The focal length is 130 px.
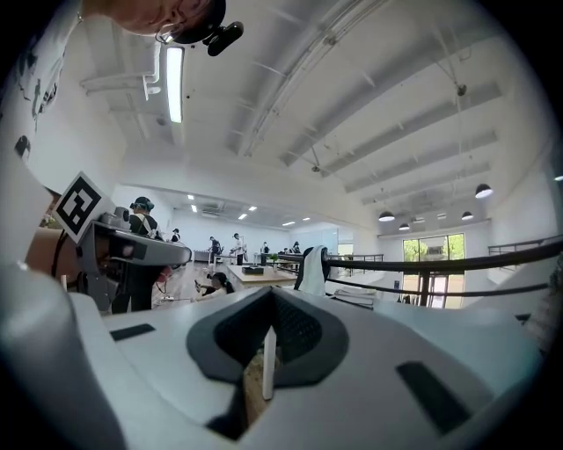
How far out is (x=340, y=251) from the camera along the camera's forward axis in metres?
5.630

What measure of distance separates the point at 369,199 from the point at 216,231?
707.4cm

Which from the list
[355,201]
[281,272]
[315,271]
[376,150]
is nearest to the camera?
[315,271]

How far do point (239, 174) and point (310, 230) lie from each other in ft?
13.377

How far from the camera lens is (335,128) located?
2381mm

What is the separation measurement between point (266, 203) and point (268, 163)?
1.228 meters

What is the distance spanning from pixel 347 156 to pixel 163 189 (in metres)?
5.006

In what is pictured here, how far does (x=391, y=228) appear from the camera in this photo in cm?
515.1

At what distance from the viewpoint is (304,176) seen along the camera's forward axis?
13.923 ft

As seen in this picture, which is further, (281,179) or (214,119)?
(281,179)

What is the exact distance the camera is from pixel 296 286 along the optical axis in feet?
4.885

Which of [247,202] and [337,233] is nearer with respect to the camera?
[247,202]

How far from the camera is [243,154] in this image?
315.4 centimetres

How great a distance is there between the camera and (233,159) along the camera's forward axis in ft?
10.782

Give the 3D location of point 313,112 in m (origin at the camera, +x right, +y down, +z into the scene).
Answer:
(0.759, -2.282, 2.186)

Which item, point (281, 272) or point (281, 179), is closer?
point (281, 272)

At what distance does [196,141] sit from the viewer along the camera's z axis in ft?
8.965

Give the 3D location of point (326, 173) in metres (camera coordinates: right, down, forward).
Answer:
(1.732, -1.728, 4.243)

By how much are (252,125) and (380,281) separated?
25.790ft

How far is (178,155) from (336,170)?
4.560 meters

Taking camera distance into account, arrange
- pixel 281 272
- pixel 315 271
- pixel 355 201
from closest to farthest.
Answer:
pixel 315 271 → pixel 281 272 → pixel 355 201

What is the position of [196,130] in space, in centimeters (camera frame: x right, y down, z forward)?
(-182.2, -213.6, 239.7)

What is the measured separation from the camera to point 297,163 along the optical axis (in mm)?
3711
